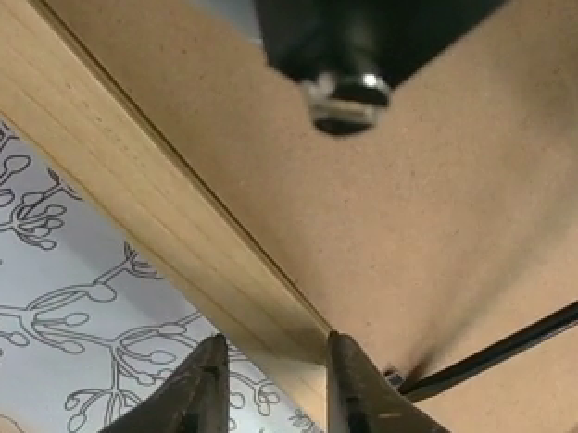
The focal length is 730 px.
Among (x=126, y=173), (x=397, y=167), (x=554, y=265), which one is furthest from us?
(x=554, y=265)

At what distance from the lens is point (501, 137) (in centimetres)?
15.3

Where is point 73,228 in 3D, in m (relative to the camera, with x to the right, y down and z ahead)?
(-0.041, 0.002, 0.137)

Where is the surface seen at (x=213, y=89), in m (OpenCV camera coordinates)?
(-0.013, -0.022, 0.130)

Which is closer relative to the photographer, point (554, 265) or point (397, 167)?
point (397, 167)

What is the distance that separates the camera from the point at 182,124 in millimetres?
130

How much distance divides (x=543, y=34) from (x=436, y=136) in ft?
0.095

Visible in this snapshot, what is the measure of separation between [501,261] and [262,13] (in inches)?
4.98

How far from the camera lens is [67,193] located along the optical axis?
13.4cm

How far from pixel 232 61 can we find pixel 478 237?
0.227ft

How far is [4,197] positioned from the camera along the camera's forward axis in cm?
13.0

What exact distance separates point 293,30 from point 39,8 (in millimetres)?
71

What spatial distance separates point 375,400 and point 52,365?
7.4cm

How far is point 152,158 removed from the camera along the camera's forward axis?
0.120m

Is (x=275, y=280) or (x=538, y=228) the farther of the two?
(x=538, y=228)

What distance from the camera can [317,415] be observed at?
0.161 meters

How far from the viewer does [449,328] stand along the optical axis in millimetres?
170

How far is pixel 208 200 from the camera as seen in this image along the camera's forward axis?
127 mm

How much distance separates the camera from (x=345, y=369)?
0.120m

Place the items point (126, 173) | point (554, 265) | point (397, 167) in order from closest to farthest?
point (126, 173) → point (397, 167) → point (554, 265)

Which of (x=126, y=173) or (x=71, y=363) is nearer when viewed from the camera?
(x=126, y=173)

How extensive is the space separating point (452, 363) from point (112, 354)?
81mm

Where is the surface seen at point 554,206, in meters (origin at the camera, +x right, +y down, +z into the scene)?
(0.060, -0.002, 0.165)
